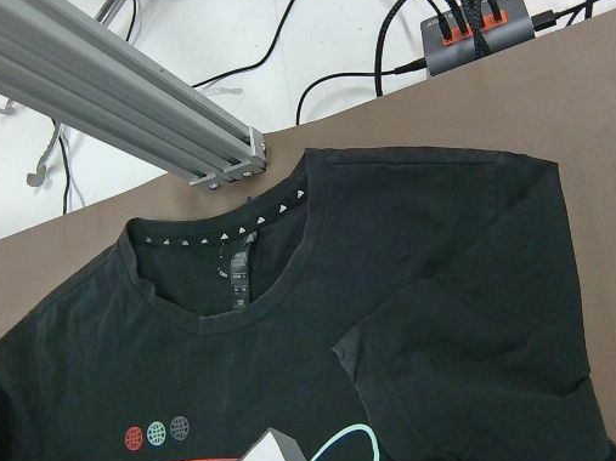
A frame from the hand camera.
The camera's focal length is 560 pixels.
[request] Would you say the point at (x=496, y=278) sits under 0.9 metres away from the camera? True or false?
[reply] true
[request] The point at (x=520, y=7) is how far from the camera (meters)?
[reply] about 0.475 metres
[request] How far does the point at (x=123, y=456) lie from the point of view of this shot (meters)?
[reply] about 0.462 metres
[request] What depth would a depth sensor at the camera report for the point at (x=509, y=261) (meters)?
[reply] about 0.352 metres
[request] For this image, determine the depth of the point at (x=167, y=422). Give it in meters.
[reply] about 0.451 metres
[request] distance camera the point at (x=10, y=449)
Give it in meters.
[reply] about 0.509 metres
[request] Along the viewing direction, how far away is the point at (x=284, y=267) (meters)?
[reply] about 0.431 metres
